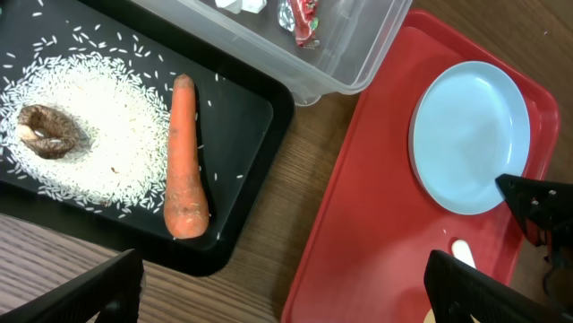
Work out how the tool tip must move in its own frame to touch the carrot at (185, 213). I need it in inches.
Left by 3.4 in, down by 2.9 in, forward by 5.1 in.
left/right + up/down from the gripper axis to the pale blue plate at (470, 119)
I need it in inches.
Right by 9.2 in, down by 1.6 in.
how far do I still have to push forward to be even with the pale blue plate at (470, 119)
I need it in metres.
0.286 m.
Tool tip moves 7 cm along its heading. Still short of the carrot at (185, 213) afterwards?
Yes.
